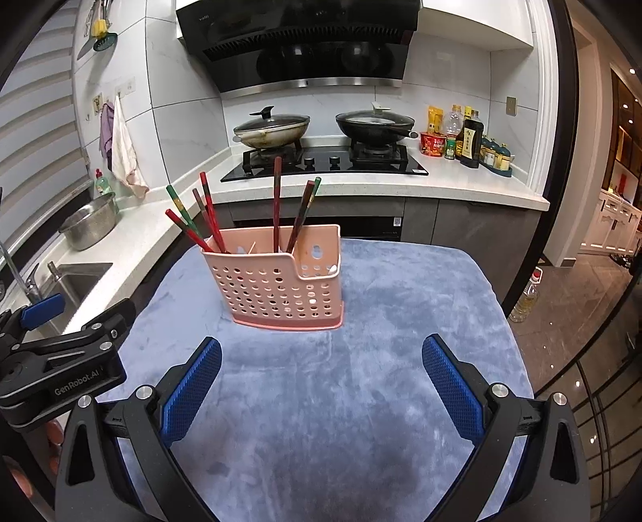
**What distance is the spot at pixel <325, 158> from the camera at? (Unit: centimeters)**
94.5

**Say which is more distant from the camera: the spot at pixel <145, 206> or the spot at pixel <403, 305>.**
spot at pixel <145, 206>

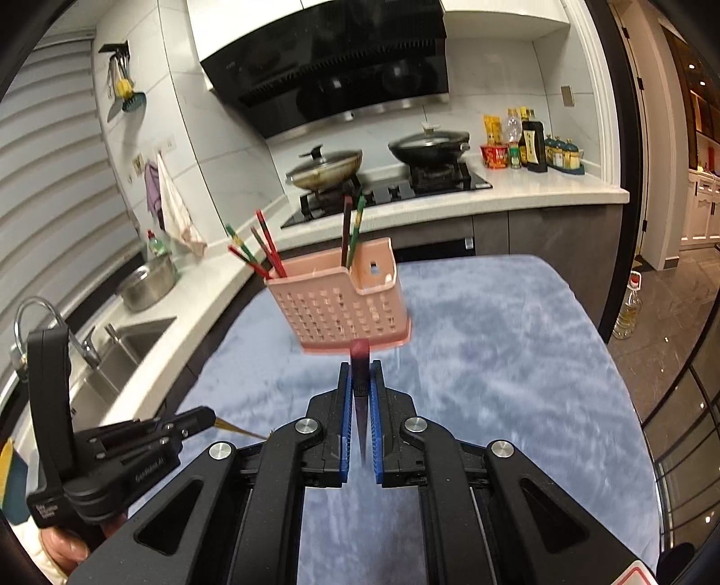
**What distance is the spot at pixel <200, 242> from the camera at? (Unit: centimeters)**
89.2

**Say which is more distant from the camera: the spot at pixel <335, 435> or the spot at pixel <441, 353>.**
spot at pixel <441, 353>

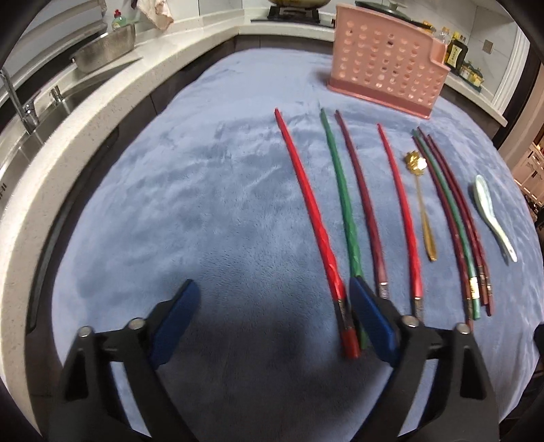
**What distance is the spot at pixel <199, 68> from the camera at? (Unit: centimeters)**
37.3

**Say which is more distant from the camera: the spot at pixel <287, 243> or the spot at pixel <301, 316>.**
spot at pixel <287, 243>

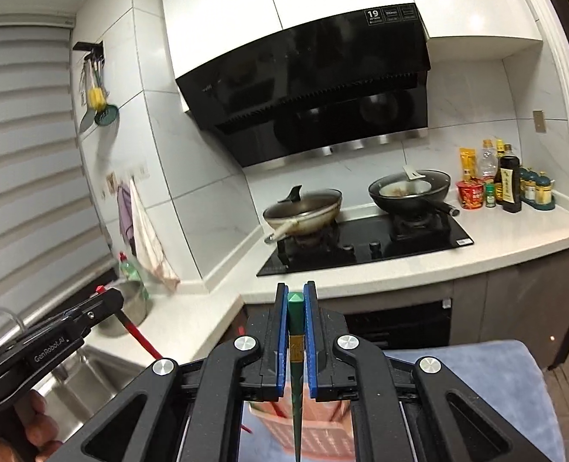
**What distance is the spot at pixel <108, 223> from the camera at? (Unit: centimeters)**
96.9

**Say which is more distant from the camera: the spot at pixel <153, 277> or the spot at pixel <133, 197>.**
spot at pixel <153, 277>

